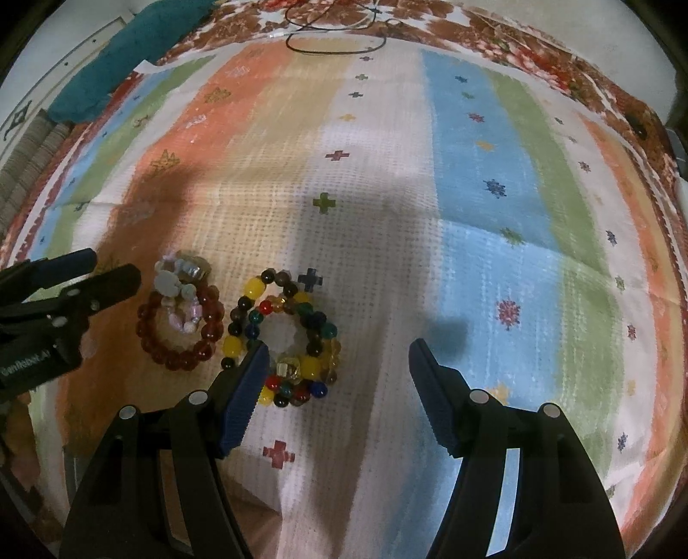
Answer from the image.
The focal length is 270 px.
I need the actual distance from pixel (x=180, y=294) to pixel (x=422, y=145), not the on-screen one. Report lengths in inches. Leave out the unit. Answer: 9.5
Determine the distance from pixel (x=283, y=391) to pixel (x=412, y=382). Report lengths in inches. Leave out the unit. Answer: 3.0
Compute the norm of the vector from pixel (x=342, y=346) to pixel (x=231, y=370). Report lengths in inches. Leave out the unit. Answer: 3.1
